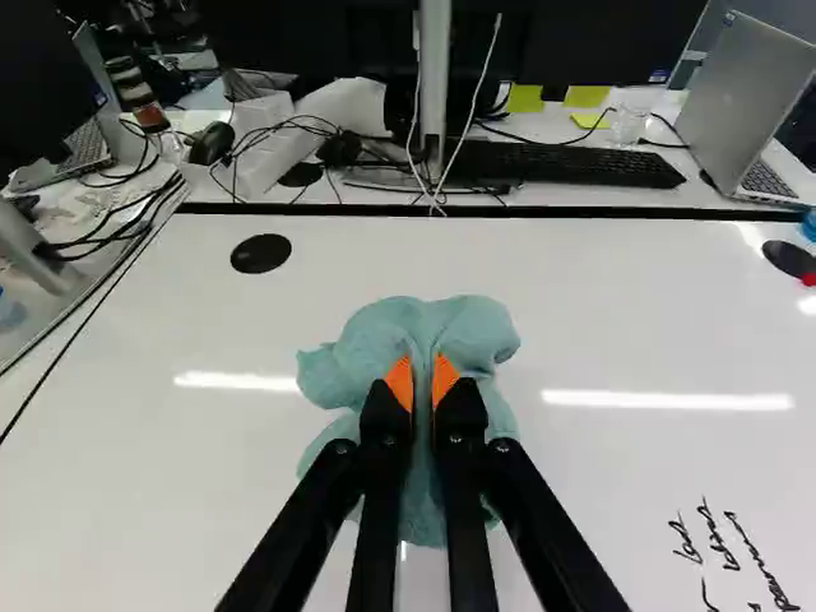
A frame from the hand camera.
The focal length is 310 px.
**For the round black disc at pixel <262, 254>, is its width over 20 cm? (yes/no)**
No

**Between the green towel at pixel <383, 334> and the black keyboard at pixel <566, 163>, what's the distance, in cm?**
Approximately 54.8 cm.

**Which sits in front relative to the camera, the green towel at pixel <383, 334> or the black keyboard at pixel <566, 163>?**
The green towel is closer.

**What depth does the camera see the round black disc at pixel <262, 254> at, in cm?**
Its depth is about 46.3 cm.

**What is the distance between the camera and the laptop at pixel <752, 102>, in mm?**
Estimated at 480 mm.

